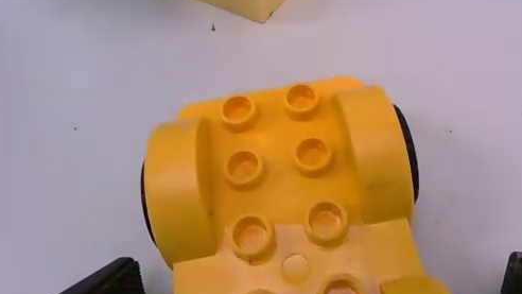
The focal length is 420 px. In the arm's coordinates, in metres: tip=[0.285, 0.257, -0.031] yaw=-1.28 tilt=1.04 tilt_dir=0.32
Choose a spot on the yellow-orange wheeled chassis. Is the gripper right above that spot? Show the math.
Yellow-orange wheeled chassis: pixel (275, 175)
Where the gripper would land: (321, 279)
Error right in the image ≈ -0.009 m
Error up in the image ≈ 0.018 m
Image right, in the arm's axes = (cos(yaw), sin(yaw)) = (cos(-1.28), sin(-1.28)) = (0.287, -0.958)
Image up, in the arm's axes = (-sin(yaw), cos(yaw)) = (0.958, 0.287)
Move = error right * image right + error up * image up = -0.009 * (0.287, -0.958) + 0.018 * (0.958, 0.287) = (0.015, 0.014) m
Target = tip + move = (0.285, 0.257) + (0.015, 0.014) = (0.300, 0.271) m
Distance to move = sqrt(0.015^2 + 0.014^2) = 0.021 m
Lined up (within 0.02 m)? 0.021 >= 0.02, so no
